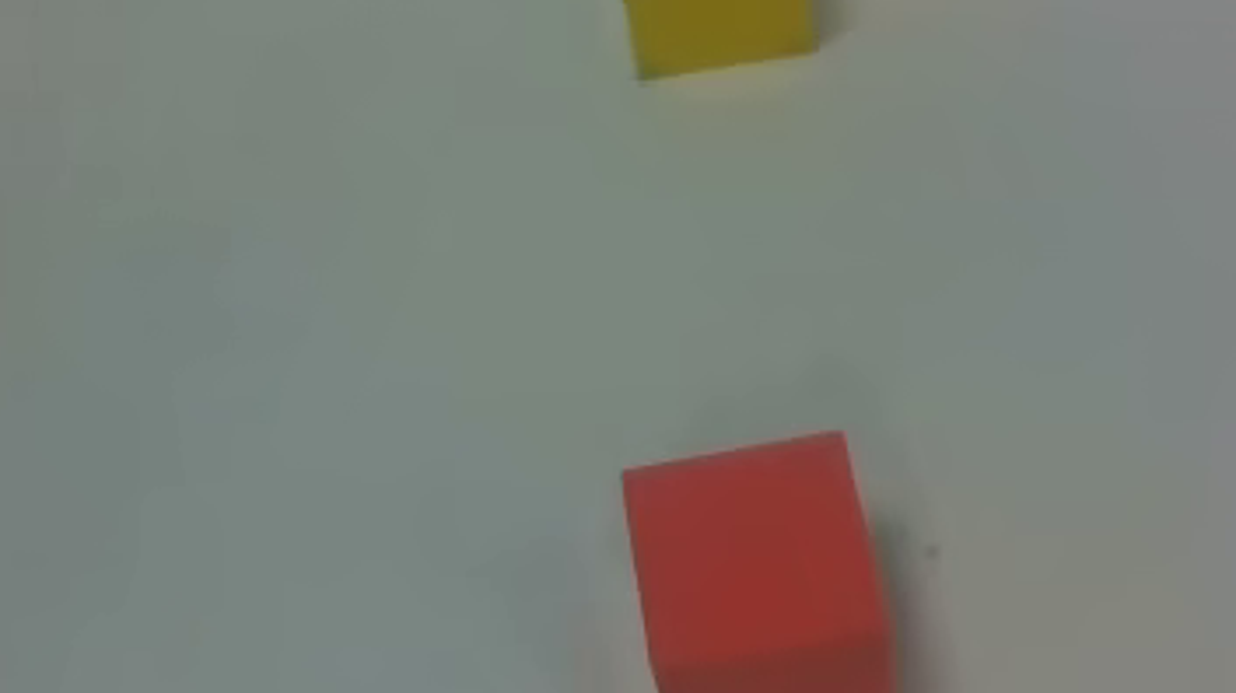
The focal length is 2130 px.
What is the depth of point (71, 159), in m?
0.502
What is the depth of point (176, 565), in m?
0.428
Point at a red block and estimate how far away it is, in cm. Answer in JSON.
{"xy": [754, 561], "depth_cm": 36.8}
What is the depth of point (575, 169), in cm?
47.7
